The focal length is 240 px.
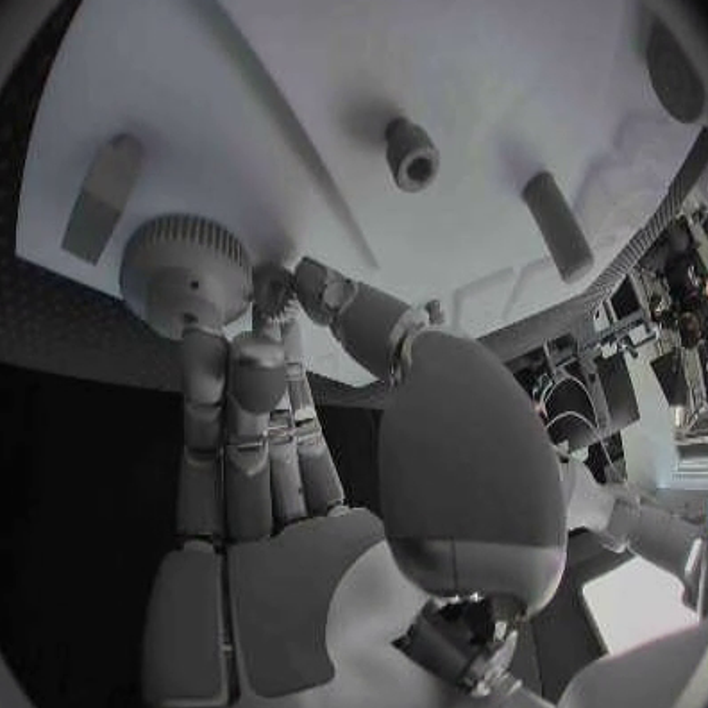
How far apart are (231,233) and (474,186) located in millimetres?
100

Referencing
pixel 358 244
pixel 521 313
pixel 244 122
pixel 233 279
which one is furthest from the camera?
pixel 521 313

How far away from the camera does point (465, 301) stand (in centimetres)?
18.5

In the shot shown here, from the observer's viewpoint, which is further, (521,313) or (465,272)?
(521,313)

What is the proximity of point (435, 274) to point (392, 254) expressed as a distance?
0.059 m

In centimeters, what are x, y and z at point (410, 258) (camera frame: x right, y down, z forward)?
(2.8, -3.8, 11.5)

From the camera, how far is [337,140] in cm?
5.8

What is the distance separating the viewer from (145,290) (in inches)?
3.00

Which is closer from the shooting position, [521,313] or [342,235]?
[342,235]

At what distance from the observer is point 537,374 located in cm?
120.3

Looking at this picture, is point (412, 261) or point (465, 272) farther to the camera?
point (465, 272)

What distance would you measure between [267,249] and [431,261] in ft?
0.277

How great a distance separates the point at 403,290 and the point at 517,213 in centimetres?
8.4

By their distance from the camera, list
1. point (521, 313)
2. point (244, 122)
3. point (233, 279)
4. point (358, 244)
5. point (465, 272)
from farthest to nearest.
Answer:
point (521, 313) > point (465, 272) > point (358, 244) > point (233, 279) > point (244, 122)

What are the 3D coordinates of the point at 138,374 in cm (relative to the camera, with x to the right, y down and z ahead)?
(-18.5, 1.1, 15.5)

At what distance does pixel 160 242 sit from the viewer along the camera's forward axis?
6.6cm

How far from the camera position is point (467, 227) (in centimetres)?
10.8

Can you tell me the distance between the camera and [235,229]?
0.286ft

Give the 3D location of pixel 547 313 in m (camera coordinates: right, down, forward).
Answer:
(0.319, -0.058, 0.320)

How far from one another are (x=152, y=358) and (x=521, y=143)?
241 mm

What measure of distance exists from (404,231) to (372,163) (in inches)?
1.37

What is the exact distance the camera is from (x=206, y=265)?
7.8cm

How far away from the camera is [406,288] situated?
16.3cm
